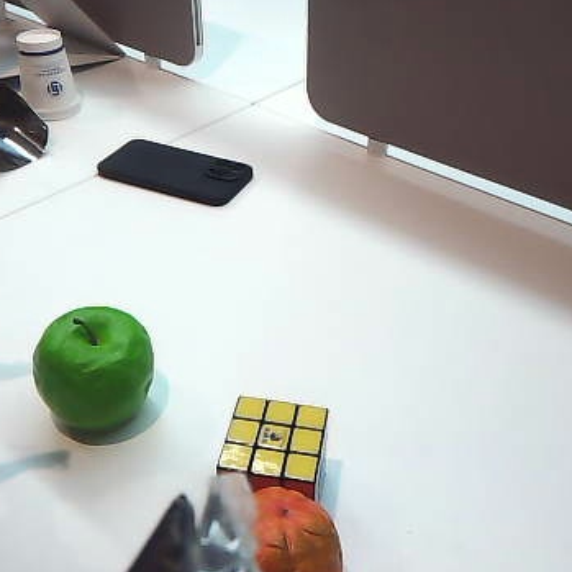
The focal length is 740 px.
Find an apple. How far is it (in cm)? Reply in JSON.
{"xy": [92, 359], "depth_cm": 48.4}
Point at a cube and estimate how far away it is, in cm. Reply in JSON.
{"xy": [274, 438], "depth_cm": 44.1}
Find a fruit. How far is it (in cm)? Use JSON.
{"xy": [300, 553], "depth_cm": 37.1}
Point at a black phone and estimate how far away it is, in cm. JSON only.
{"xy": [205, 179], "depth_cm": 79.5}
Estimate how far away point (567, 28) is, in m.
0.641
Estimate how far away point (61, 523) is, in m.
0.461
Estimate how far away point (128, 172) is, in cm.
80.9
